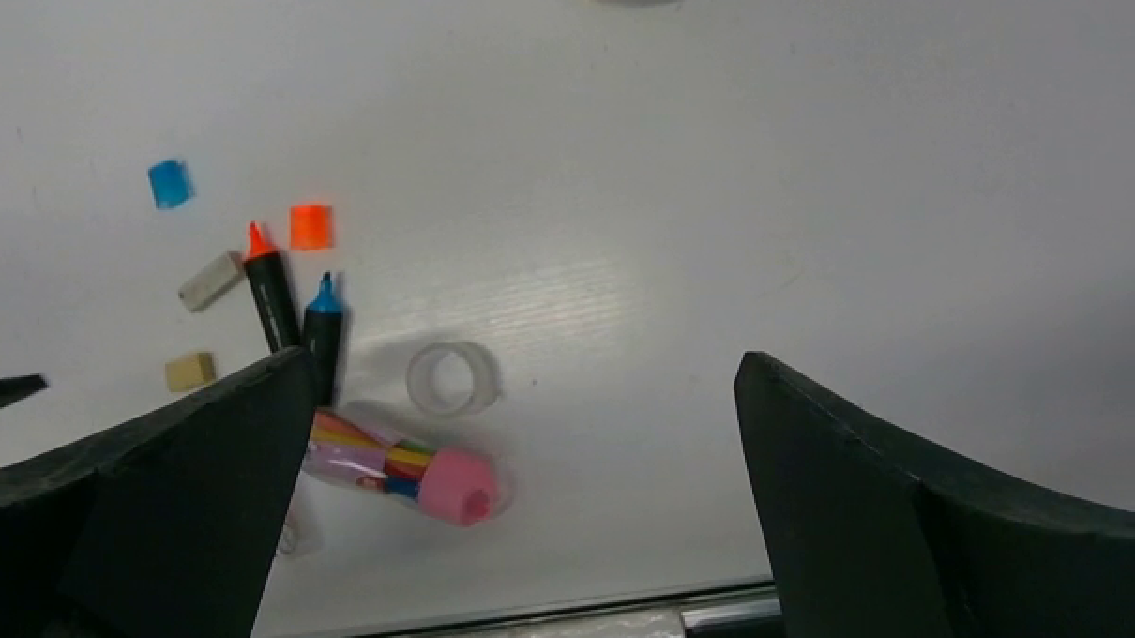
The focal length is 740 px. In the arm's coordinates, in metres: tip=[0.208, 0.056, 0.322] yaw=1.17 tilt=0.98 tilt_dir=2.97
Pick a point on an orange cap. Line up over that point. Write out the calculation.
Orange cap: pixel (312, 224)
Spot straight below the gripper: (710, 341)
Error right in the image ≈ -0.270 m
Error up in the image ≈ 0.079 m
Image right, in the arm's axes = (cos(yaw), sin(yaw)) = (cos(1.17), sin(1.17)) = (0.390, 0.921)
Image up, in the arm's axes = (-sin(yaw), cos(yaw)) = (-0.921, 0.390)
Move = error right × image right + error up × image up = -0.270 × (0.390, 0.921) + 0.079 × (-0.921, 0.390) = (-0.178, -0.218) m
Target = tip + move = (0.208, 0.056) + (-0.178, -0.218) = (0.030, -0.162) m
Distance to move = √((-0.178)² + (-0.218)²) = 0.281 m
Already lined up (within 0.02 m)? 0.281 ≥ 0.02, so no
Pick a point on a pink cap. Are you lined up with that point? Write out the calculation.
Pink cap: pixel (456, 494)
Spot straight below the gripper: (710, 341)
Error right in the image ≈ -0.145 m
Error up in the image ≈ -0.092 m
Image right, in the arm's axes = (cos(yaw), sin(yaw)) = (cos(1.17), sin(1.17)) = (0.390, 0.921)
Image up, in the arm's axes = (-sin(yaw), cos(yaw)) = (-0.921, 0.390)
Move = error right × image right + error up × image up = -0.145 × (0.390, 0.921) + (-0.092) × (-0.921, 0.390) = (0.028, -0.169) m
Target = tip + move = (0.208, 0.056) + (0.028, -0.169) = (0.236, -0.113) m
Distance to move = √(0.028² + (-0.169)²) = 0.171 m
Lined up (within 0.02 m)? 0.171 ≥ 0.02, so no
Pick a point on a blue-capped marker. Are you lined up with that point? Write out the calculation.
Blue-capped marker: pixel (323, 312)
Spot straight below the gripper: (710, 341)
Error right in the image ≈ -0.254 m
Error up in the image ≈ 0.017 m
Image right, in the arm's axes = (cos(yaw), sin(yaw)) = (cos(1.17), sin(1.17)) = (0.390, 0.921)
Image up, in the arm's axes = (-sin(yaw), cos(yaw)) = (-0.921, 0.390)
Move = error right × image right + error up × image up = -0.254 × (0.390, 0.921) + 0.017 × (-0.921, 0.390) = (-0.115, -0.227) m
Target = tip + move = (0.208, 0.056) + (-0.115, -0.227) = (0.093, -0.171) m
Distance to move = √((-0.115)² + (-0.227)²) = 0.254 m
Lined up (within 0.02 m)? 0.254 ≥ 0.02, so no
